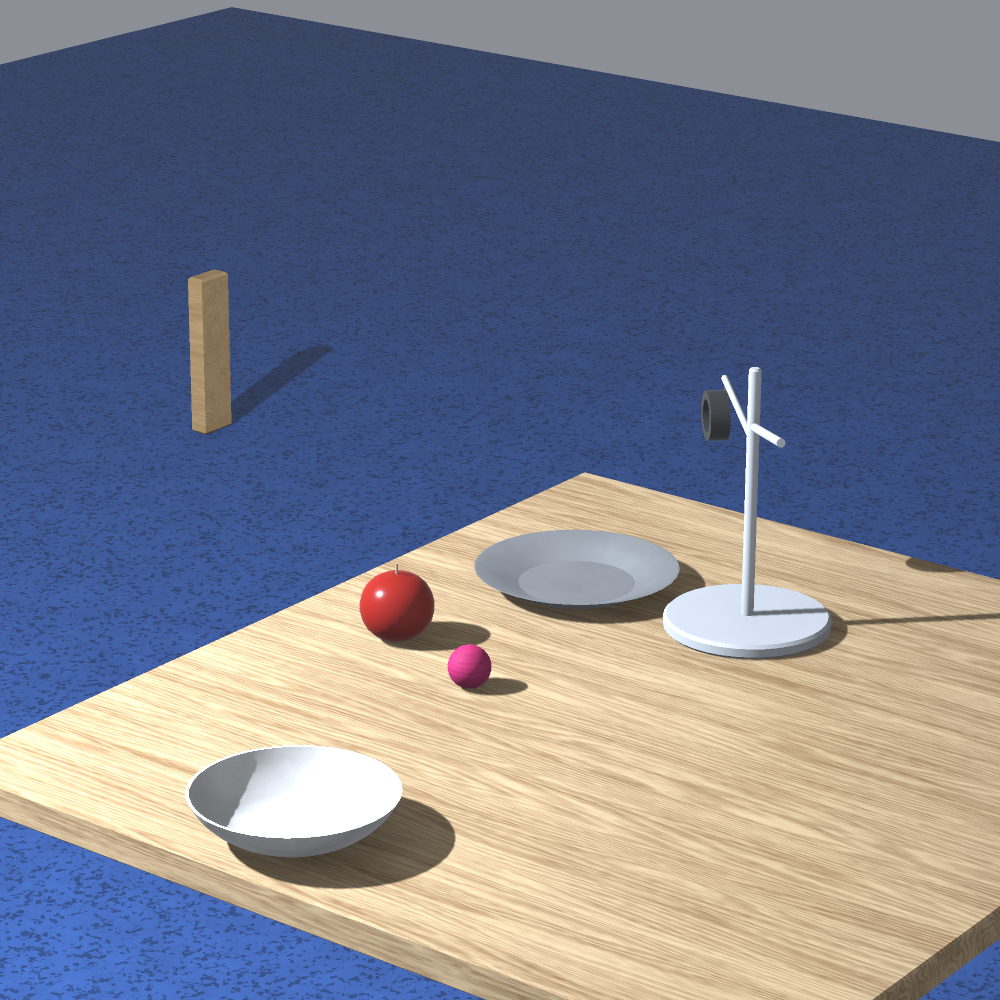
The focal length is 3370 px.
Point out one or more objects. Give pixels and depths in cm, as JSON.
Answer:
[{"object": "bowl", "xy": [293, 799], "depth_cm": 281.0}]

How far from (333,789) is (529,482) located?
2932mm

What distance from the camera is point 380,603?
3.112 m

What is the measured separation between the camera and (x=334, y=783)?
2.815 meters

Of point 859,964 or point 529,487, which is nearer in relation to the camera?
point 859,964

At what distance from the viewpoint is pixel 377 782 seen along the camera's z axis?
9.162 feet

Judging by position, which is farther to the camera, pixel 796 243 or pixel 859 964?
pixel 796 243

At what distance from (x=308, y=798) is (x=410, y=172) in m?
4.928

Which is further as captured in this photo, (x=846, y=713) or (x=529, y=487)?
(x=529, y=487)

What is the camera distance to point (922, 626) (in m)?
3.187

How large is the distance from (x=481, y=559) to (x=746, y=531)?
289 mm

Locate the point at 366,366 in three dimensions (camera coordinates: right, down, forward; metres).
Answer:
(-0.250, -0.250, 6.314)

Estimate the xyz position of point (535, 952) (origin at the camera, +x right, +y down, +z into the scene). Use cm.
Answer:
(2.7, 34.5, 257.4)

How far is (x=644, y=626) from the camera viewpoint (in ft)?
10.446

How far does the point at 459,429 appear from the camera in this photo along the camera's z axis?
5980 mm

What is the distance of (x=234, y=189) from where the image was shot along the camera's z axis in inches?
295.02

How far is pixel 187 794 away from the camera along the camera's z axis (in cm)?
274.2

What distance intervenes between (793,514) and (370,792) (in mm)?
2865
